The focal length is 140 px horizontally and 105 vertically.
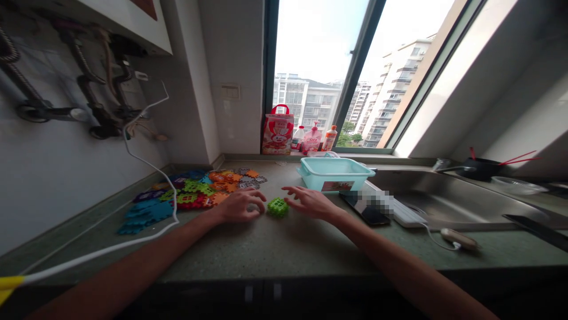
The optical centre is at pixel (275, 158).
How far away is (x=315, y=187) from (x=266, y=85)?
68.2cm

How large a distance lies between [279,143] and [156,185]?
0.572 m

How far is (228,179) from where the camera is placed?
0.551m

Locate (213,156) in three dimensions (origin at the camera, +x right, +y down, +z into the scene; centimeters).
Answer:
(-29.5, -1.0, 65.2)

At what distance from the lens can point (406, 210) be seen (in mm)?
414

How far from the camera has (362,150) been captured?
1.005 metres

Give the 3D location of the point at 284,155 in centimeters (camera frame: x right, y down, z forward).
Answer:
(5.7, -2.4, 79.9)

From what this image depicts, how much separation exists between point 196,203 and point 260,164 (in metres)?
0.383

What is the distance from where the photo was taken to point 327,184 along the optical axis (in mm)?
491

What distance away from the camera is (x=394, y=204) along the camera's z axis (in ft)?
1.422

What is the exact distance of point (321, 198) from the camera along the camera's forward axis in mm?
355

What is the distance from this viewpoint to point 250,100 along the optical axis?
110.7 cm

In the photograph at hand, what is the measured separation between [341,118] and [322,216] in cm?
72.7

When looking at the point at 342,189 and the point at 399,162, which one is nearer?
the point at 342,189

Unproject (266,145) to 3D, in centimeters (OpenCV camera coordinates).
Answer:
(-4.6, -9.5, 76.2)

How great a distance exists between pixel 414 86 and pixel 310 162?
921 millimetres

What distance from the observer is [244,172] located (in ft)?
2.033

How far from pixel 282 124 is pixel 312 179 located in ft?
1.277

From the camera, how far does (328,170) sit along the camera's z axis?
57.1 centimetres
